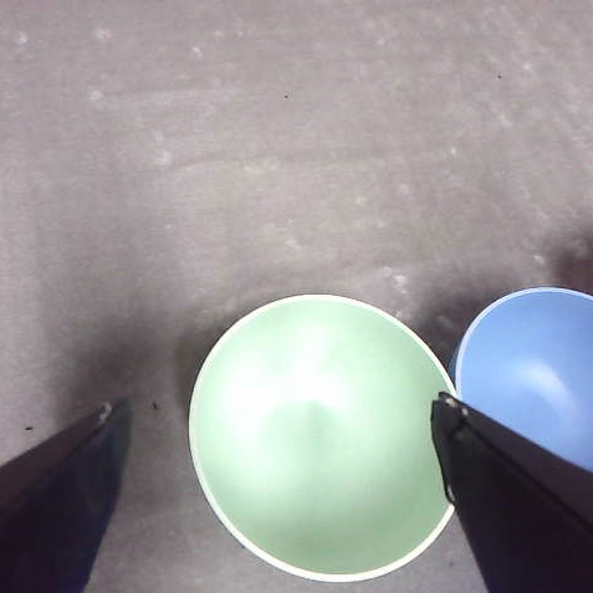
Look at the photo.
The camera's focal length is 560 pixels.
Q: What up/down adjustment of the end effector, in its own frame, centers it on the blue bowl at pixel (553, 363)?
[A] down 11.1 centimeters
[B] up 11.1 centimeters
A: A
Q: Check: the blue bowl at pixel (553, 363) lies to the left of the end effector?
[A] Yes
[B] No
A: B
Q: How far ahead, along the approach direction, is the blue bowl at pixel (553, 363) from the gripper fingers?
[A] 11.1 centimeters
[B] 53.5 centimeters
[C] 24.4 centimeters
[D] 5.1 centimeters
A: C
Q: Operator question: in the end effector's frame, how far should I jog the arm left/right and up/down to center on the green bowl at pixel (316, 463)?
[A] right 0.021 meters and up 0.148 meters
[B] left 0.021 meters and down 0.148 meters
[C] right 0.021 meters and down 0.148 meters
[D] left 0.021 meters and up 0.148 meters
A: C
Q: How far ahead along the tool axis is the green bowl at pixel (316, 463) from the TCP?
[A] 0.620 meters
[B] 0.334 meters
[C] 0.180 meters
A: C
